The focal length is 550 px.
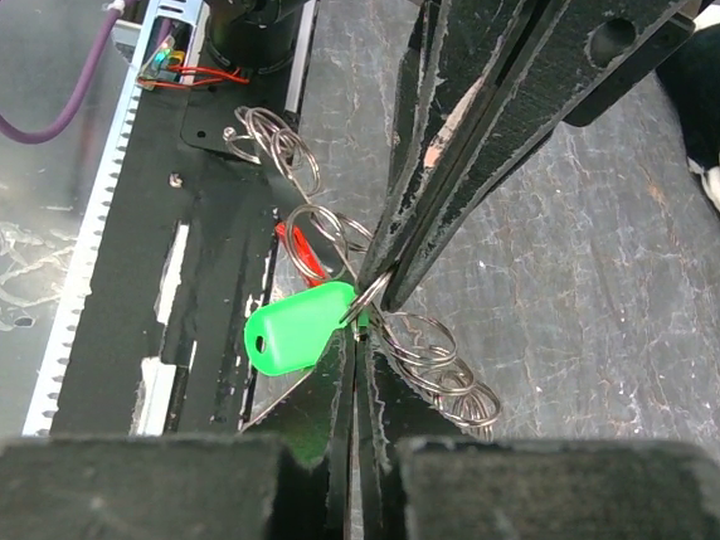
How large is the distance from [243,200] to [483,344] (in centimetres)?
21.0

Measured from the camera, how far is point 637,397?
1.422 ft

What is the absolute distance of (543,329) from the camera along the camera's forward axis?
1.412 ft

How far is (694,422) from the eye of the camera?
44.0 cm

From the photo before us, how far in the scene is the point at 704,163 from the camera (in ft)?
1.65

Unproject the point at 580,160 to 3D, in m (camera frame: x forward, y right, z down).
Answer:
(0.489, 0.199, -0.099)

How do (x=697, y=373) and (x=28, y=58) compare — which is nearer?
(x=28, y=58)

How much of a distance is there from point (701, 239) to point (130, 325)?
0.49 meters

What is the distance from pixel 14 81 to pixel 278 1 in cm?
20.4

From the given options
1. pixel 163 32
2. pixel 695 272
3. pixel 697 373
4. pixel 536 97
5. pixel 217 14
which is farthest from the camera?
pixel 695 272

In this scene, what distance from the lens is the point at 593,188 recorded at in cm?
48.4

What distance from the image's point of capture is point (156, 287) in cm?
36.4

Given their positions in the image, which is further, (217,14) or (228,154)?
(228,154)

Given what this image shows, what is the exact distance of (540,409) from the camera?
410 millimetres

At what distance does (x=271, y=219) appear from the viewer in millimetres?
401

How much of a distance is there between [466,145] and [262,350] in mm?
89

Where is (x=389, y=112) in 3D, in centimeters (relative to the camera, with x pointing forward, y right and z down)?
(45.5, 2.5, -13.1)

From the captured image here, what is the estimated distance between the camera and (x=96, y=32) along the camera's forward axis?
40.8 cm

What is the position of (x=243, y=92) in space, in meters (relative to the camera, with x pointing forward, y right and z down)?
(0.416, -0.089, -0.135)

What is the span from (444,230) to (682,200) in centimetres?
47.5

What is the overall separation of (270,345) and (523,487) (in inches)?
5.45

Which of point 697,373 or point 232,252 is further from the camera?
point 697,373

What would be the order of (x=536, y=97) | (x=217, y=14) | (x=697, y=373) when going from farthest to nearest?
(x=697, y=373), (x=217, y=14), (x=536, y=97)
